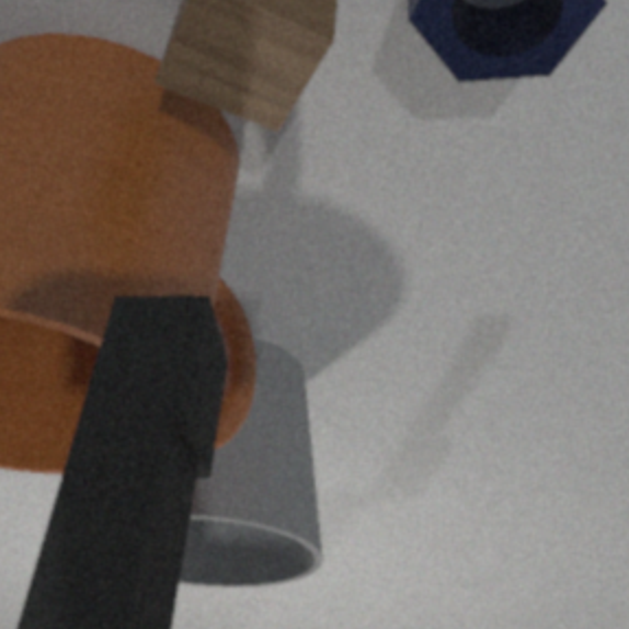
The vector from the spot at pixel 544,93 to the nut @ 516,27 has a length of 3.3cm.
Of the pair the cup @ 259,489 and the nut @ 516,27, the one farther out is the cup.
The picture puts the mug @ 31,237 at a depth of 16.0cm.
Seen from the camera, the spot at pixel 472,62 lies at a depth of 16.9cm.
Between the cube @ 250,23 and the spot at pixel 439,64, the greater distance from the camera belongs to the spot at pixel 439,64.
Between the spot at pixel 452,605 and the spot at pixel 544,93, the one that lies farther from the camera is the spot at pixel 452,605.
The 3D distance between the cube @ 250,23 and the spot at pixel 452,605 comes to 60.8cm.
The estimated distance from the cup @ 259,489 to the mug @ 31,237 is 14.7cm.
